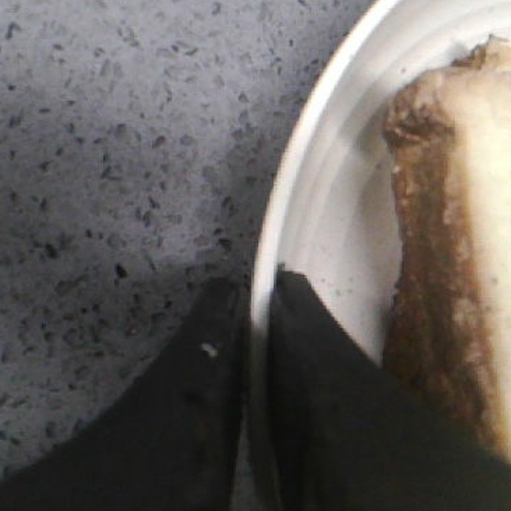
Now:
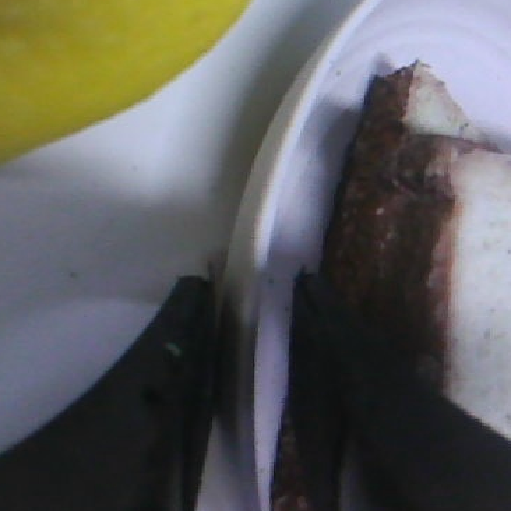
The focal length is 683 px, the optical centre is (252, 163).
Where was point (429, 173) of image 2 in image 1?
moved
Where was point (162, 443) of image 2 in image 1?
on the gripper
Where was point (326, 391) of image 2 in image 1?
on the gripper
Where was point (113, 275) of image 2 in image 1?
out of view
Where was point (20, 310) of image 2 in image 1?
out of view
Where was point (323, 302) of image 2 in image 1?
on the gripper
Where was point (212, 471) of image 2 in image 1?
out of view
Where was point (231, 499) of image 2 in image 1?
out of view
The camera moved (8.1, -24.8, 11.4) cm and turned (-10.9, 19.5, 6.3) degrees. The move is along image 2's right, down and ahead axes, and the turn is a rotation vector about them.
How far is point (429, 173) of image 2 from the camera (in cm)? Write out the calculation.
Match in image 1: it moved, so can't triangulate
Depth by eye ~ 13.0 cm
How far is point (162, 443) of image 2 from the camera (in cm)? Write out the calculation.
Match in image 1: it moves with the camera, so can't triangulate
Depth by eye ~ 6.9 cm
